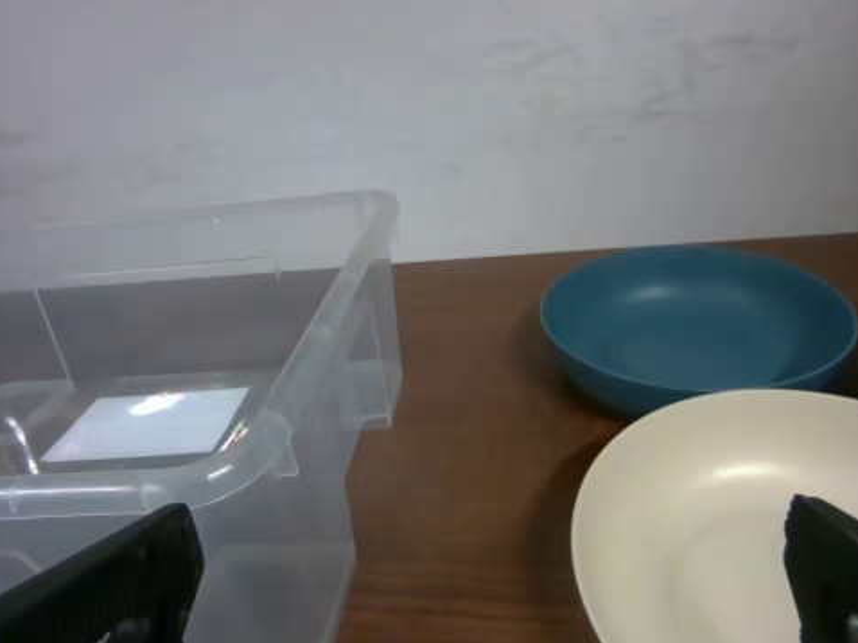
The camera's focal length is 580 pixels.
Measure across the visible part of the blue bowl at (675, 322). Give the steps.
Real size ≈ 19.3 cm
Edge pixels: (558, 344), (847, 301)
Size in the image = sqrt((847 - 558)^2 + (344 - 301)^2) = 292 px
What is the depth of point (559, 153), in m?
0.580
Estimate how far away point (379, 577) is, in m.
0.291
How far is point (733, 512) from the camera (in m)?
0.299
